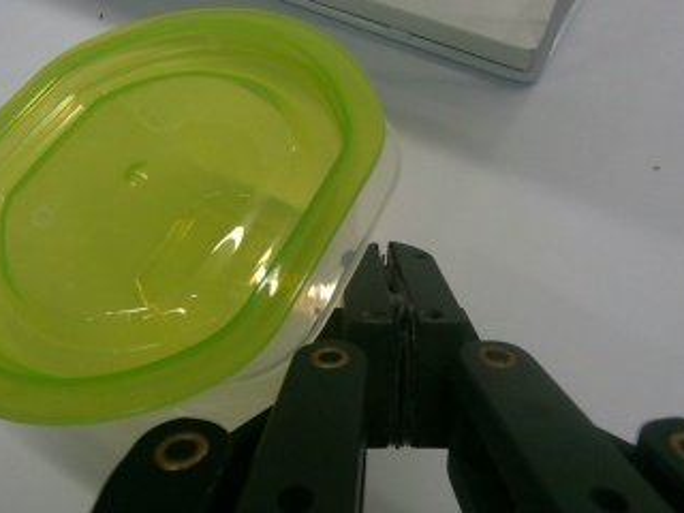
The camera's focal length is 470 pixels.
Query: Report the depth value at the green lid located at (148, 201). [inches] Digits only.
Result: 6.6
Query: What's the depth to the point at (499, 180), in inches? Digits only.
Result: 6.6
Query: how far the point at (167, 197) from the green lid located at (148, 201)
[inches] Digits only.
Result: 0.3
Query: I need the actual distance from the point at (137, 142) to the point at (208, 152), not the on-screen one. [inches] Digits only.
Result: 1.2
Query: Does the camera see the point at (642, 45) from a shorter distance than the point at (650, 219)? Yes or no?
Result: no
